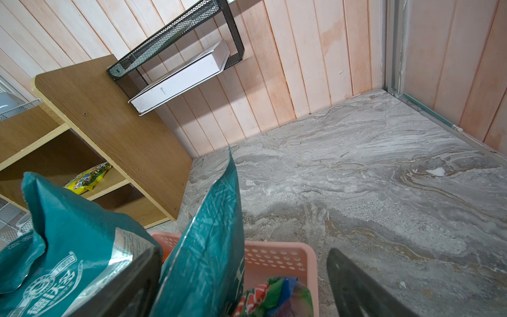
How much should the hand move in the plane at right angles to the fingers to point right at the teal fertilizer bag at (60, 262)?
0.198 metres to the left, 0.093 metres down

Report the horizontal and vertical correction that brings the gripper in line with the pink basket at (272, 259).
0.043 metres to the right, 0.168 metres down

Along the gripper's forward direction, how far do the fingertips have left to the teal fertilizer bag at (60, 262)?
~0.059 metres

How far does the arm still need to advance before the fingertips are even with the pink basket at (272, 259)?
~0.117 metres

